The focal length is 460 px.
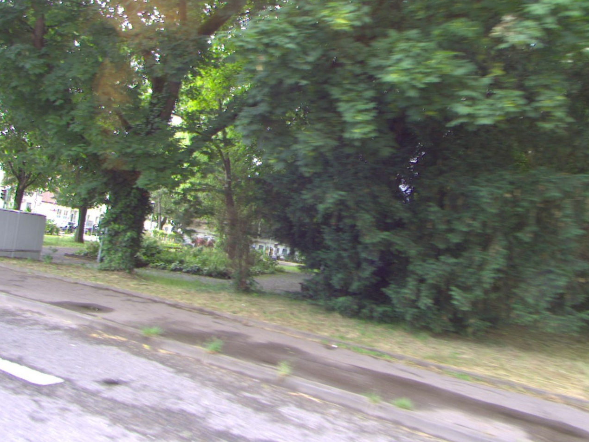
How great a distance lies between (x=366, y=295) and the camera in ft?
34.5

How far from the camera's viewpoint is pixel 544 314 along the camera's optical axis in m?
6.93

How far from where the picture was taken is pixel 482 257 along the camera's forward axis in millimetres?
6661

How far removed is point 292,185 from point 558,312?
521cm

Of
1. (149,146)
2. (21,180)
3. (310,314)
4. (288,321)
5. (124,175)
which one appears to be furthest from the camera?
(21,180)

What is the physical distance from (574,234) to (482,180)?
1552 mm

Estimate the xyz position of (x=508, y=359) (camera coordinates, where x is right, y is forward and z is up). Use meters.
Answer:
(3.30, 7.15, -2.06)

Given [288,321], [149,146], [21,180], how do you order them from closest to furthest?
1. [288,321]
2. [149,146]
3. [21,180]

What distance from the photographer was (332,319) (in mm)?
9010

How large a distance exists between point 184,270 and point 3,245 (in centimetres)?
731

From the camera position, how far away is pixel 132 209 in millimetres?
11876

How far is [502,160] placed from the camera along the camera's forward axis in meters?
8.17

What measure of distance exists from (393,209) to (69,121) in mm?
6672

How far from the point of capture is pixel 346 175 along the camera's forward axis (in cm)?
814

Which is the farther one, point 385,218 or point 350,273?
point 350,273

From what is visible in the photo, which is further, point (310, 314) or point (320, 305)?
point (320, 305)

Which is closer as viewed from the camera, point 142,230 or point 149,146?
point 149,146

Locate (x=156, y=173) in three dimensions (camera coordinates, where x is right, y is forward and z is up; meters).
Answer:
(-3.05, 10.00, 0.99)

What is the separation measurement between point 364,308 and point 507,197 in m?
4.22

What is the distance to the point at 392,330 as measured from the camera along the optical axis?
8.46 metres

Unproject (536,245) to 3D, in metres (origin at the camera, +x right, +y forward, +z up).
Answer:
(3.63, 7.01, -0.37)

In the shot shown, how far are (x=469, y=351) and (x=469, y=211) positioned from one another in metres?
2.18

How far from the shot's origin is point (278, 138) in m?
6.61
